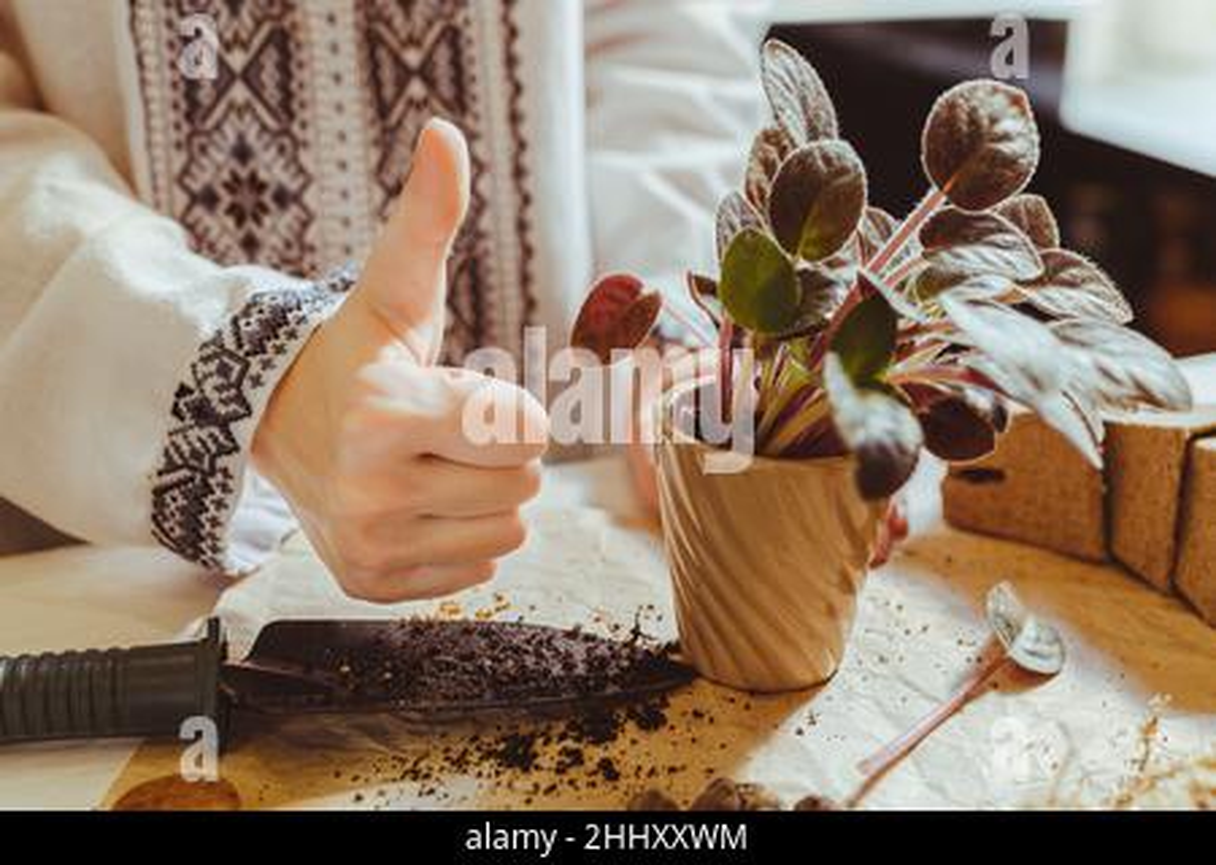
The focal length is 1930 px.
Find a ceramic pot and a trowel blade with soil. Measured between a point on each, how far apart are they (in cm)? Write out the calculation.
Ceramic pot: at (763, 563), depth ~ 56.4 cm
Trowel blade with soil: at (444, 671), depth ~ 58.1 cm
Offset in the image plane ~ 10.0 cm
Depth offset = 58.1 - 56.4 = 1.7 cm
Distance = sqrt(offset in the image plane**2 + depth offset**2) = sqrt(10.0**2 + 1.7**2) = 10.1 cm
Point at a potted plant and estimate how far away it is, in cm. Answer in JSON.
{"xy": [860, 360], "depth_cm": 50.5}
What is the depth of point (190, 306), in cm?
62.8
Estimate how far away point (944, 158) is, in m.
0.532
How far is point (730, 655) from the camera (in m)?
0.586
